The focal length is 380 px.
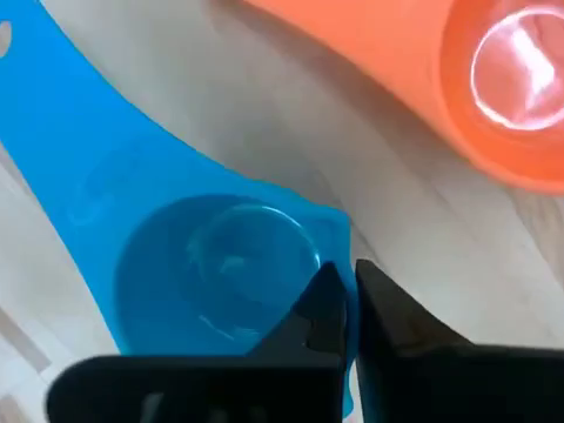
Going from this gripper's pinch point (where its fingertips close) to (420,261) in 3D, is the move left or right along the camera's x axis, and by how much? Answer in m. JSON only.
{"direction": "right", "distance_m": 0.027}

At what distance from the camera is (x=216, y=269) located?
12.9 centimetres

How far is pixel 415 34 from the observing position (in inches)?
3.23

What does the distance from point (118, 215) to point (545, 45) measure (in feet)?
0.435

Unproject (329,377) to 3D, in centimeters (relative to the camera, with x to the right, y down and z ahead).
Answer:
(0.4, 1.5, 3.5)

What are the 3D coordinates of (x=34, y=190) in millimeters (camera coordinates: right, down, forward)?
(-82, -7, 133)

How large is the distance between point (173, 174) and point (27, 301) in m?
0.082

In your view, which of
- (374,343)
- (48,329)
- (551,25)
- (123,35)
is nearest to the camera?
(374,343)

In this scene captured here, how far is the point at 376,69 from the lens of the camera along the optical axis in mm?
87

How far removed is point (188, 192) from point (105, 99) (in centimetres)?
3.9

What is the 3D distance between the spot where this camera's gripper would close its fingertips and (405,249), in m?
0.027

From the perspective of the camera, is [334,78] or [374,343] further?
[334,78]

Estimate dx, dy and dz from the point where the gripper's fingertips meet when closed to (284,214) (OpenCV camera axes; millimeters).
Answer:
(-16, -19, 13)

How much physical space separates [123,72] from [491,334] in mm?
145

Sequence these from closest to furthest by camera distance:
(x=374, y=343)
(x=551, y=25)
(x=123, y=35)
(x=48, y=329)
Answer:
(x=374, y=343)
(x=551, y=25)
(x=123, y=35)
(x=48, y=329)

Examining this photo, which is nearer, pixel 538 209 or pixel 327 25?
pixel 327 25

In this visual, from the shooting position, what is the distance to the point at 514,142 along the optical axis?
101 mm

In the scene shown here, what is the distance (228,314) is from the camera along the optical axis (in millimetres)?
129

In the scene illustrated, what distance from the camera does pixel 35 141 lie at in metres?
0.129

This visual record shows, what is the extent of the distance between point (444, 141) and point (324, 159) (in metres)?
0.036

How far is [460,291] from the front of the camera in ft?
0.399

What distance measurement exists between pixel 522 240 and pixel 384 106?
0.195 feet

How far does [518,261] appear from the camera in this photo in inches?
4.56

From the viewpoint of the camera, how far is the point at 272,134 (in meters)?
0.119

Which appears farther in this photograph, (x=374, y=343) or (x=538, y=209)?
(x=538, y=209)

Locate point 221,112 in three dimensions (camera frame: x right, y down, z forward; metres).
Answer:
(-0.018, -0.030, 0.119)

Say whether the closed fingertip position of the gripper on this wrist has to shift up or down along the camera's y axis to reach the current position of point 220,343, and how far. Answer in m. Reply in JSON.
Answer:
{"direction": "down", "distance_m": 0.023}
